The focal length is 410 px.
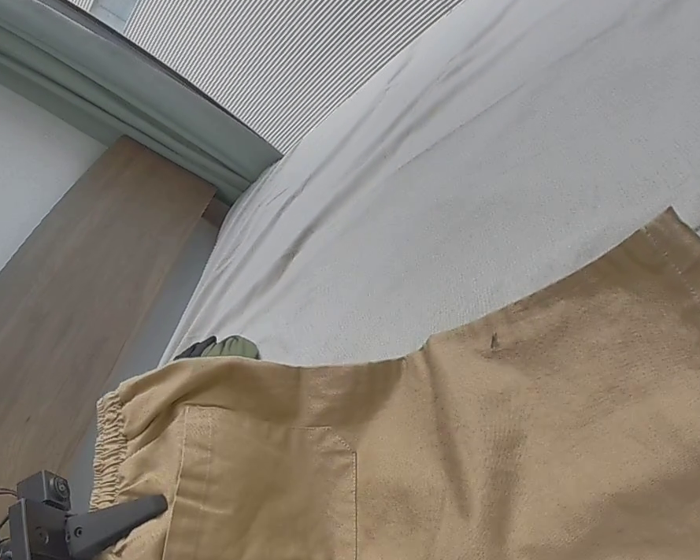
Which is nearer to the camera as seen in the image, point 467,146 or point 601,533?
point 601,533

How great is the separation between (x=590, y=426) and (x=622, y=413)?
0.02 m

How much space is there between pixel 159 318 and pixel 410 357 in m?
0.94

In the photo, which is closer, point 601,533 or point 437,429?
point 601,533

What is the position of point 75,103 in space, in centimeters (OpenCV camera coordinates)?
(-88.8, -64.2, 117.3)

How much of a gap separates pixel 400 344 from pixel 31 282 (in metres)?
0.99

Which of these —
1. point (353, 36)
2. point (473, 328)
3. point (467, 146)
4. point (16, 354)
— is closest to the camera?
point (473, 328)

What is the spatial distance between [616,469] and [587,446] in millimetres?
21

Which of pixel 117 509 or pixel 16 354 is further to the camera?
pixel 16 354

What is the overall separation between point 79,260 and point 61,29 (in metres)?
0.74

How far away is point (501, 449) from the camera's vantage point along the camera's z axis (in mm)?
221

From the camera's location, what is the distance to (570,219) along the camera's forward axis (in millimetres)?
288

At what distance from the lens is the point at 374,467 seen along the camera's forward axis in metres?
0.27

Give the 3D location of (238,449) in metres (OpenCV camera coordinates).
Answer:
(-0.071, 0.107, 0.238)

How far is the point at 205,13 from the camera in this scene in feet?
3.68

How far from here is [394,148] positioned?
619 mm

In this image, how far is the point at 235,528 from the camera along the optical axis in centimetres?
20.6

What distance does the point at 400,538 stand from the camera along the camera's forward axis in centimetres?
22.3

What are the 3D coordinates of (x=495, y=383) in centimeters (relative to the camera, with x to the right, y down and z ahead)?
(9.4, 6.3, 25.0)

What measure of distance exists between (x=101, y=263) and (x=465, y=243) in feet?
3.35

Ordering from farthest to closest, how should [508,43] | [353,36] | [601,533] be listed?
[353,36] > [508,43] > [601,533]

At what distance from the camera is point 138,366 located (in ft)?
3.10

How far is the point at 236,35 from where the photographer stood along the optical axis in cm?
116.5
